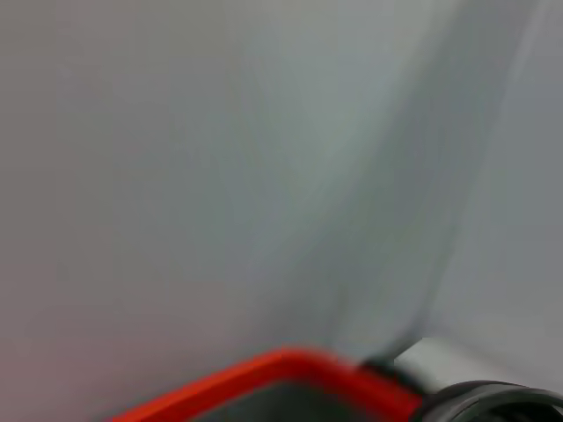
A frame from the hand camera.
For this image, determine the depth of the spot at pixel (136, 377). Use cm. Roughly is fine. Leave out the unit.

36

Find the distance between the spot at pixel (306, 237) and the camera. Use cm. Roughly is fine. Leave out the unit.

48

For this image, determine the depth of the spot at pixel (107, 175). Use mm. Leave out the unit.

282

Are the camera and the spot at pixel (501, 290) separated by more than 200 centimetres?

nope

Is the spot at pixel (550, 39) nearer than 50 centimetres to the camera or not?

nope

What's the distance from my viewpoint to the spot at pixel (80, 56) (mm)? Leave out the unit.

247

